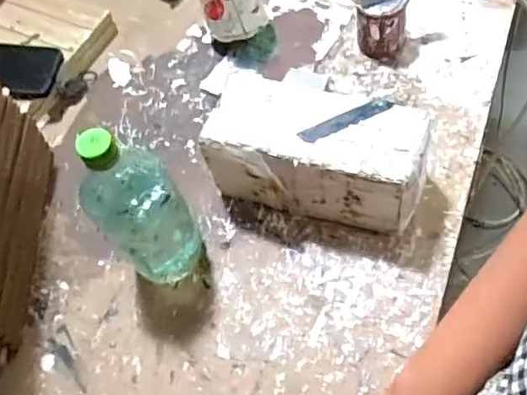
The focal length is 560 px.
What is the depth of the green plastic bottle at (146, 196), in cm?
54.1
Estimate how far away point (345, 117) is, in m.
0.565
